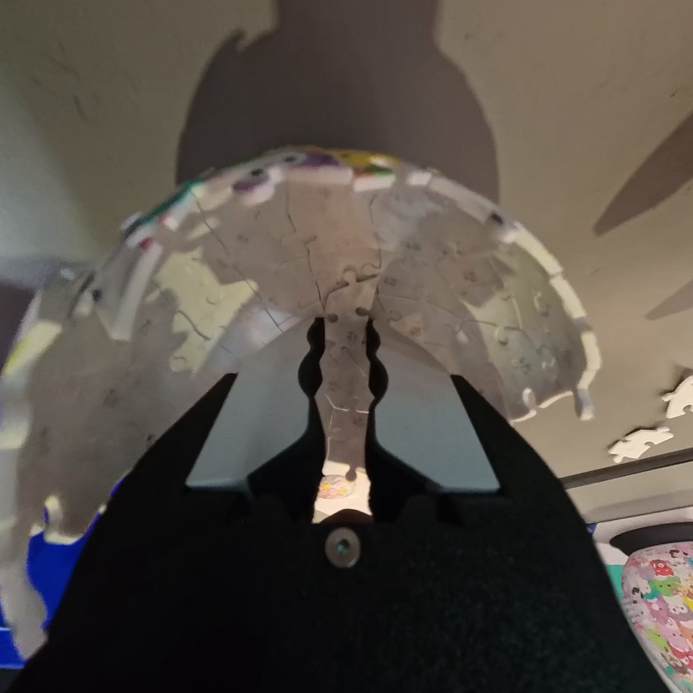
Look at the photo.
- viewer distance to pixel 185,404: 12 cm
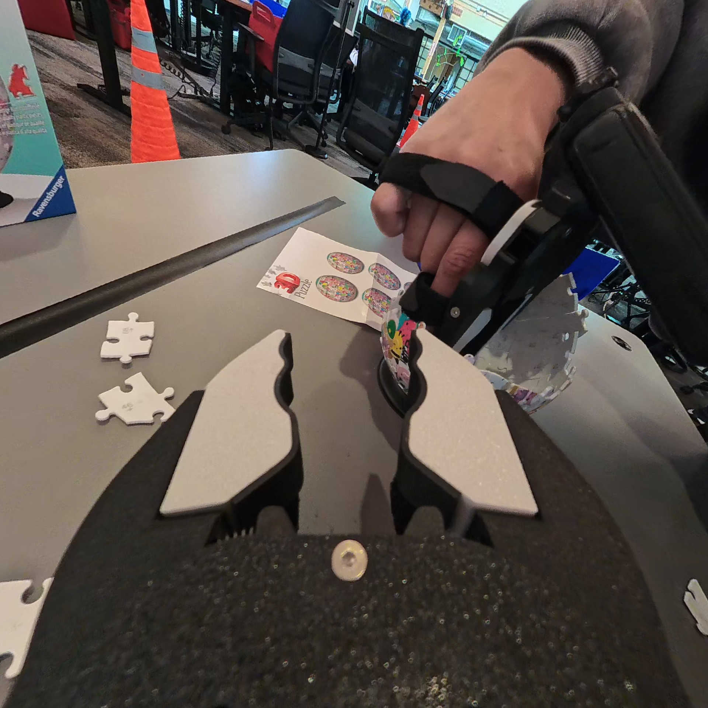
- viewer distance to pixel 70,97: 190 cm
